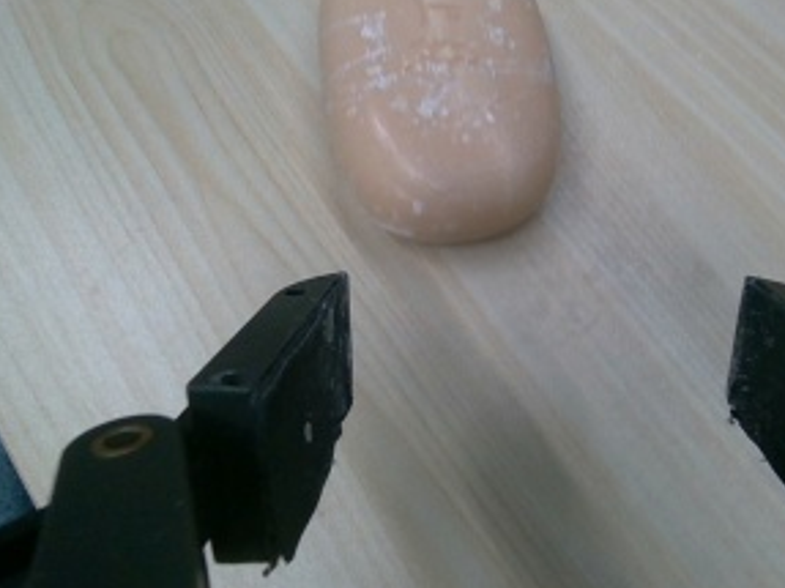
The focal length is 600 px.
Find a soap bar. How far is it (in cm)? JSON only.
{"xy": [441, 97], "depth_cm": 13.5}
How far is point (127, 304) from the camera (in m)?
0.145
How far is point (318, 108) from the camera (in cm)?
16.4
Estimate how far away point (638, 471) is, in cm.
14.1
